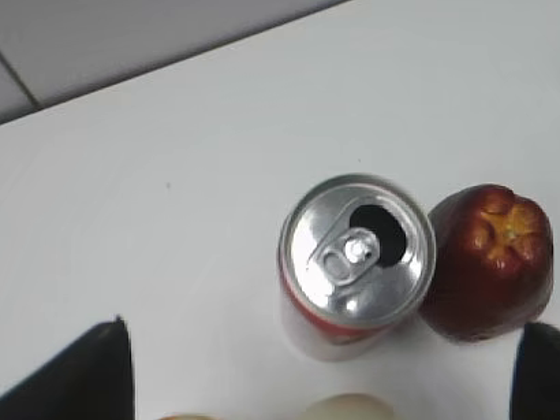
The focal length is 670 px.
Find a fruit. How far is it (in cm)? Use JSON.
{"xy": [492, 279], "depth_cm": 28.7}
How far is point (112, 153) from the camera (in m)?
0.38
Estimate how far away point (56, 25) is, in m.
0.34
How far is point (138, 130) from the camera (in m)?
0.39
